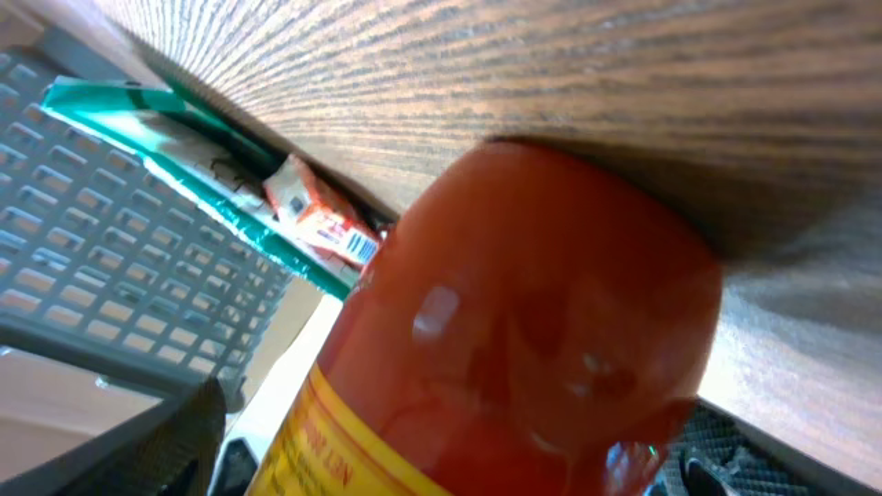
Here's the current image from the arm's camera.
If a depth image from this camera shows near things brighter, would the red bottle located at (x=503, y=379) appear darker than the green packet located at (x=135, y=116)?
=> no
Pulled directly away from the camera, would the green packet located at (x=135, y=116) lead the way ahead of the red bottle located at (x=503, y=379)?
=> yes
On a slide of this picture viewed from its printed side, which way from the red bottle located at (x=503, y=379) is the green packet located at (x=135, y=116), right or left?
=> left
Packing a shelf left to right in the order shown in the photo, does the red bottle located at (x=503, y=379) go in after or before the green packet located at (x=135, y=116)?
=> after
